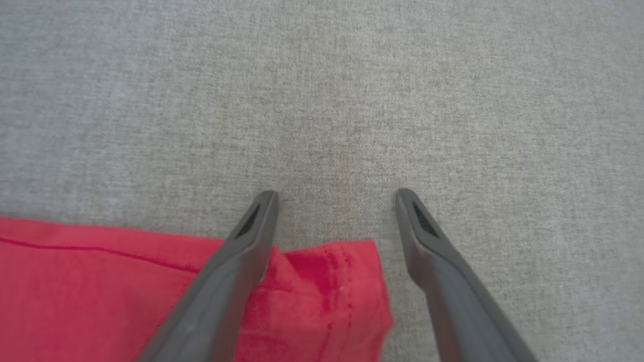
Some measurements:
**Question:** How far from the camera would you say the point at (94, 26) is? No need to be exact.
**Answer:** 4 inches

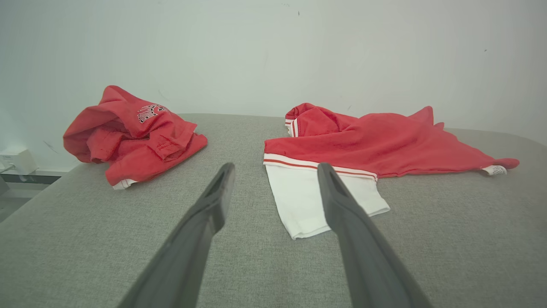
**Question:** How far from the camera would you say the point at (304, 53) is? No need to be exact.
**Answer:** 23 inches

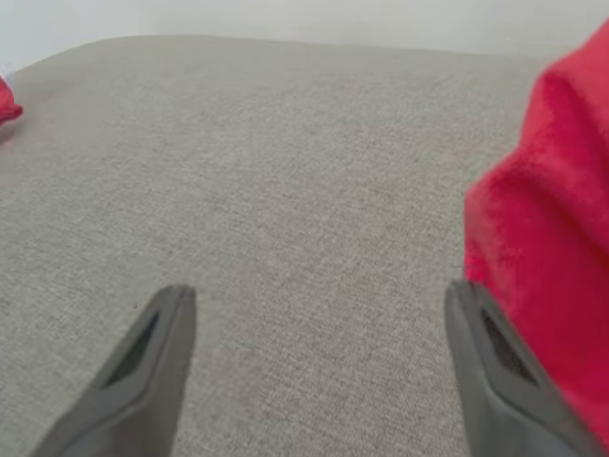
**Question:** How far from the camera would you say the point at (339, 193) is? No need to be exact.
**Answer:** 10 inches

